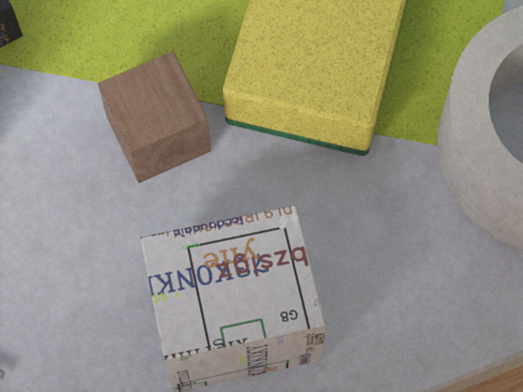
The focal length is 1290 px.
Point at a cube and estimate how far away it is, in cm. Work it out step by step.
Pixel: (155, 116)
Opposite edges: (134, 67), (178, 165)
Size in pixels = sqrt((178 - 134)^2 + (165 - 67)^2) = 107 px
True size ≈ 5.3 cm
Distance = focal length * true size / size in pixels = 1290 * 5.3 / 107 = 63.9 cm
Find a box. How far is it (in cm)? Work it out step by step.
Pixel: (234, 298)
Opposite edges: (155, 315), (315, 282)
Size in pixels = sqrt((315 - 155)^2 + (315 - 282)^2) = 163 px
True size ≈ 6.8 cm
Distance = focal length * true size / size in pixels = 1290 * 6.8 / 163 = 53.8 cm
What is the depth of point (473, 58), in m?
0.599
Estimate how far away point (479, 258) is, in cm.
61.5
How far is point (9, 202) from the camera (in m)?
0.627
